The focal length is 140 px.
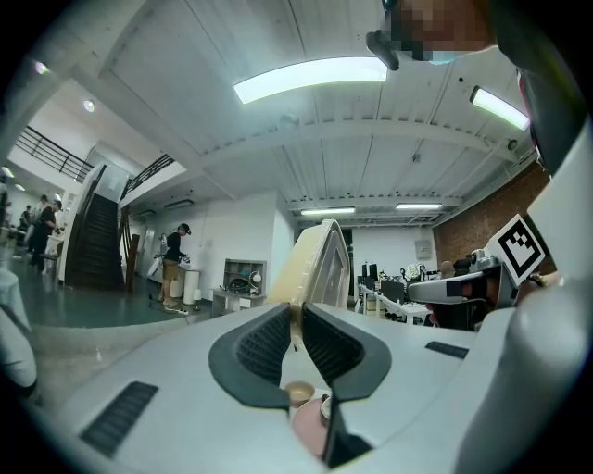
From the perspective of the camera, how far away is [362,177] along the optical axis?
9.038 feet

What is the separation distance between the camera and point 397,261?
4.676 meters

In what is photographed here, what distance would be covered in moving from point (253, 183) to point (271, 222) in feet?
3.378

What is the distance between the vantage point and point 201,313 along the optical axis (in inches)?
85.28

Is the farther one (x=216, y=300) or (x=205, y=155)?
(x=216, y=300)

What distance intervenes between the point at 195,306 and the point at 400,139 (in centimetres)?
491.6

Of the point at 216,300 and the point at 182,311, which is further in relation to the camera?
the point at 216,300

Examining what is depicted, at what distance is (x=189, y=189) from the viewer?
10.306ft

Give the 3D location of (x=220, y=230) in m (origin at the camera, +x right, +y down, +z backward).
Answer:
(-1.882, -0.162, -3.309)

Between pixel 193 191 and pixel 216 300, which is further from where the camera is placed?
pixel 193 191

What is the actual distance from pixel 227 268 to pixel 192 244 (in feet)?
5.261

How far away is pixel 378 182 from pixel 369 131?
1.725 meters

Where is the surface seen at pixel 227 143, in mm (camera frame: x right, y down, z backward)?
(-1101, -1515, -1902)

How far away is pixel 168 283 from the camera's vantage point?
2308 mm

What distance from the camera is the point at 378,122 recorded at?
1437 mm

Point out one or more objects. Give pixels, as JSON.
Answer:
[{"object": "container", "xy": [320, 264]}]

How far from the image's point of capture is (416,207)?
3.063 metres

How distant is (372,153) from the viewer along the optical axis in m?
2.067
